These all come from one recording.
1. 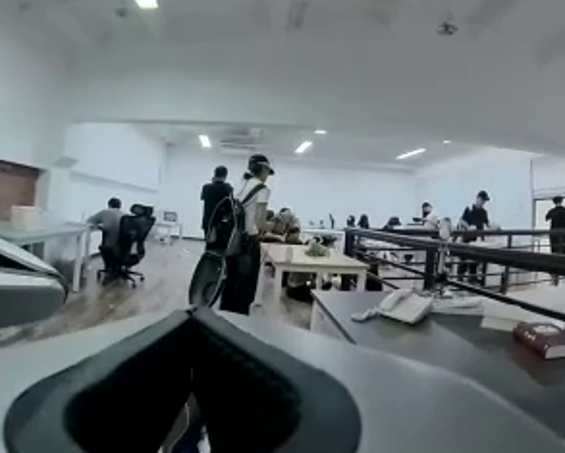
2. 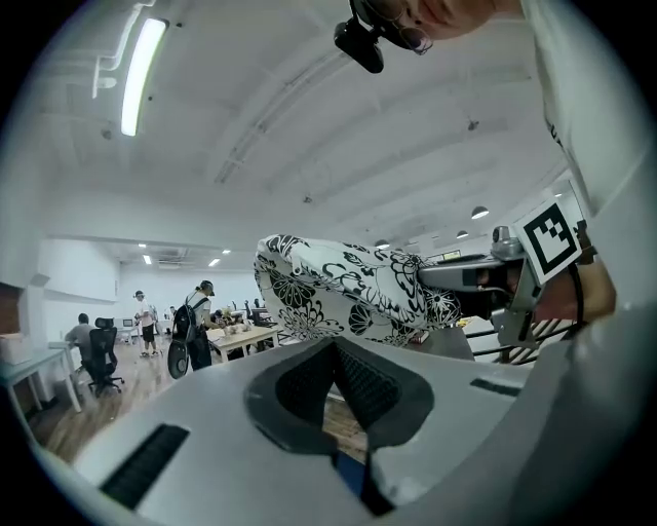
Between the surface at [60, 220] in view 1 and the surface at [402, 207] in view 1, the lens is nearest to the surface at [60, 220] in view 1.
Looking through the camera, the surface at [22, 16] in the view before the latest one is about 1.67 m away.
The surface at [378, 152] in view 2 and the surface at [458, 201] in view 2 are 4.44 m apart.
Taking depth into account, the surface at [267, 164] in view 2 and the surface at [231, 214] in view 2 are 1.19 m apart.
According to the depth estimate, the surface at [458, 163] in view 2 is 2.89 m from the camera.
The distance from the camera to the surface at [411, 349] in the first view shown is 0.97 m.
